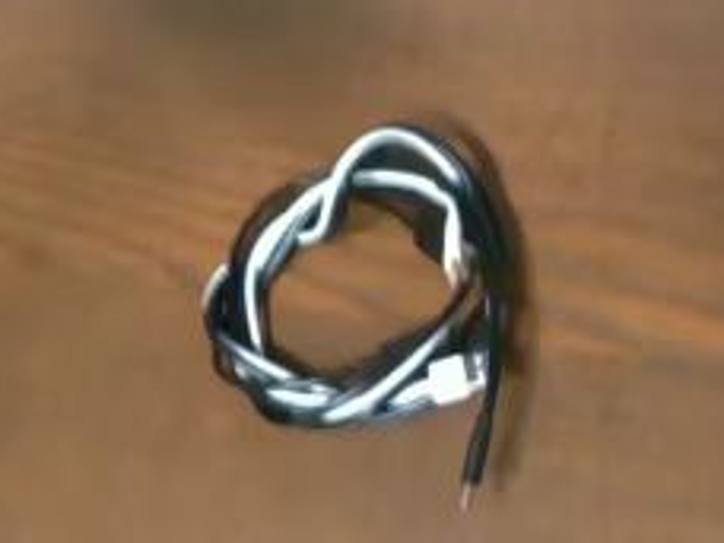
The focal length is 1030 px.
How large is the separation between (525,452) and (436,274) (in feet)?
0.268

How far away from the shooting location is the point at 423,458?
39.0 cm

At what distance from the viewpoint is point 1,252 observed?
492 mm

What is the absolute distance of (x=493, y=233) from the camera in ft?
1.321

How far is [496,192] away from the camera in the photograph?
426 millimetres

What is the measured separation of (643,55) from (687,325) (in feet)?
0.395

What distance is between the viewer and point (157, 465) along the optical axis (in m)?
0.421

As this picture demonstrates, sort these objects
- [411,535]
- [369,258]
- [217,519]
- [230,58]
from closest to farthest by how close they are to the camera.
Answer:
[411,535] → [217,519] → [369,258] → [230,58]

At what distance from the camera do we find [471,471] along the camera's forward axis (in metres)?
0.378

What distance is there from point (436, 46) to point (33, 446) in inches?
9.86

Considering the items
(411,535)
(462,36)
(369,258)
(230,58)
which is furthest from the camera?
(230,58)

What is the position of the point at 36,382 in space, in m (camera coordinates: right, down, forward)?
(-0.145, 0.050, 0.455)

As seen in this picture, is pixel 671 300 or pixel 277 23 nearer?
pixel 671 300

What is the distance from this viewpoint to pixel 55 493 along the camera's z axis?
430mm

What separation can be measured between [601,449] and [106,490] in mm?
201

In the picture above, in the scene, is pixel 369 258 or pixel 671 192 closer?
pixel 671 192

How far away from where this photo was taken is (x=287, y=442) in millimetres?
408

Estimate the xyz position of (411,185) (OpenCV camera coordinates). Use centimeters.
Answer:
(1.9, -3.3, 40.8)

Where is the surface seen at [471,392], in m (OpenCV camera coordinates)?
(0.041, 0.045, 0.388)

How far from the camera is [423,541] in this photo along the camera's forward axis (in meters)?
0.377

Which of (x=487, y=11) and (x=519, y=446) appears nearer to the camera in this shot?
(x=519, y=446)

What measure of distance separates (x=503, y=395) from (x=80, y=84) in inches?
10.76

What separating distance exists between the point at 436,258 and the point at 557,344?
0.195 feet
